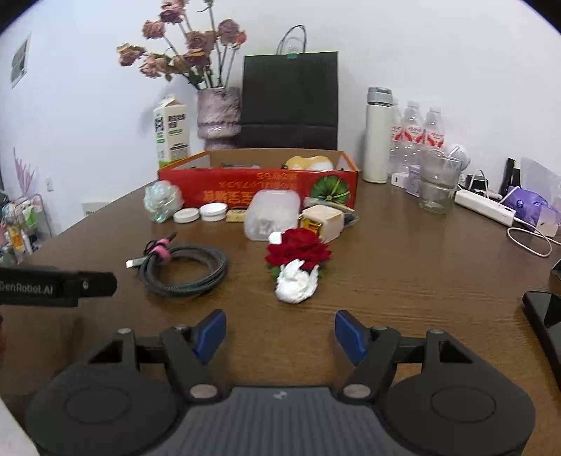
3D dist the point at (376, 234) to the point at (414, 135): 440mm.
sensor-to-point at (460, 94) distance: 521mm.
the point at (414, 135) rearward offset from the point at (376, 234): 245mm.
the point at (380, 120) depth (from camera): 511mm.
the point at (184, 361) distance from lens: 68mm.
